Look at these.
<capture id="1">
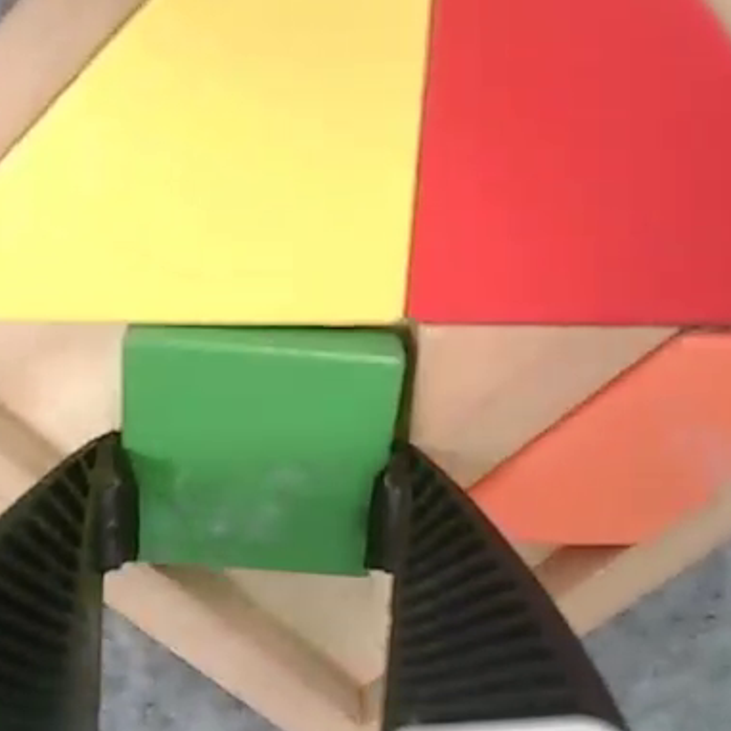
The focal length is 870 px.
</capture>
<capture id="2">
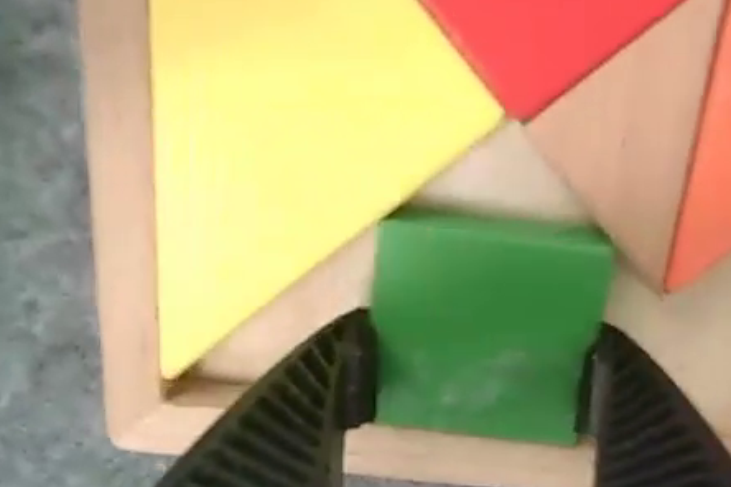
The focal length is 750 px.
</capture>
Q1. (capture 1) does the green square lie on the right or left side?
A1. left

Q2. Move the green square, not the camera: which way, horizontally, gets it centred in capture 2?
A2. left

